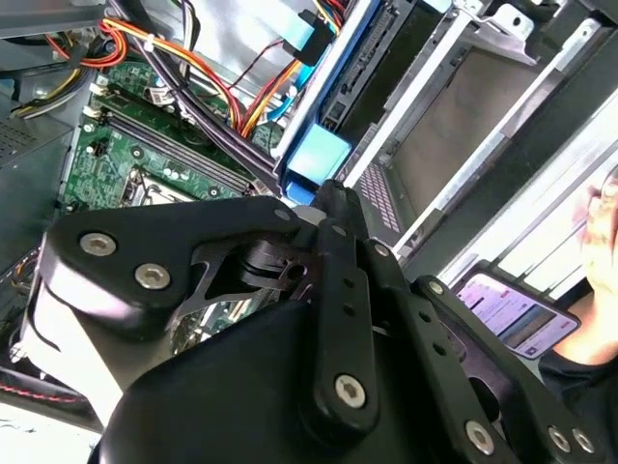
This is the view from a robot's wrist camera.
the surface at [255, 47] depth value: 305 millimetres
depth reading for the surface at [125, 196]: 357 millimetres
distance from the disk near [314, 159] to the surface at [255, 47]: 167 millimetres
the disk near [314, 159] distance to camera: 189 millimetres
range to the surface at [354, 395]: 65 millimetres
